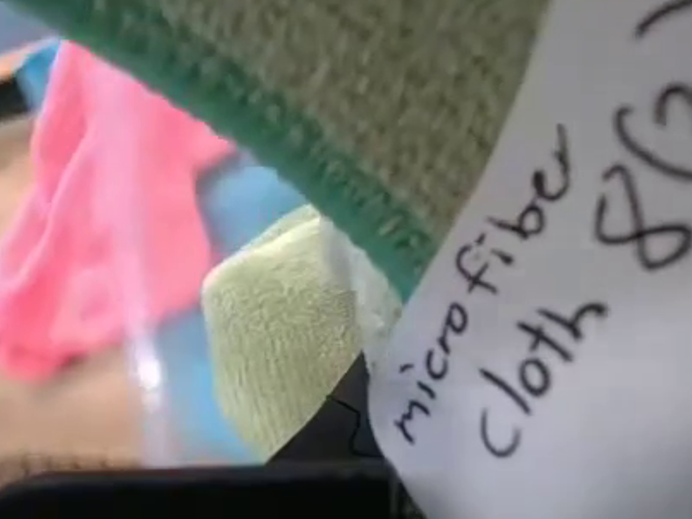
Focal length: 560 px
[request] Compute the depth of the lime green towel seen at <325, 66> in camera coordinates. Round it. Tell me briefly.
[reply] It's roughly 6 centimetres from the lens.
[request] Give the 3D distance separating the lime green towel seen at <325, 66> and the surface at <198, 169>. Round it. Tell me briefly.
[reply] About 22 centimetres, straight-line.
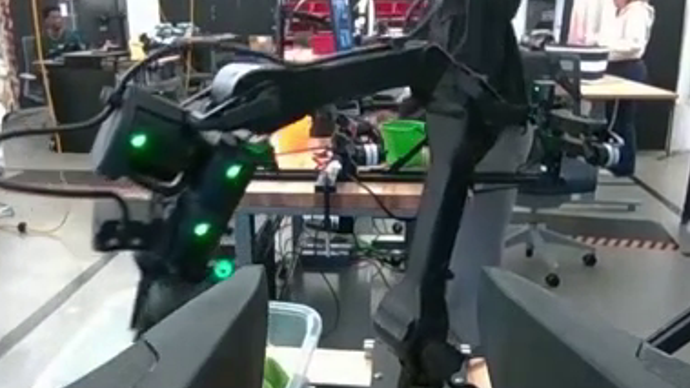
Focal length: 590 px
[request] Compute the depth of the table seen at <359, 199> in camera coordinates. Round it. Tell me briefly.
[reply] It's roughly 171 centimetres from the lens.
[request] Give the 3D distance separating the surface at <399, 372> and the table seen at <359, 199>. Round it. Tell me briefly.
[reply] About 95 centimetres, straight-line.
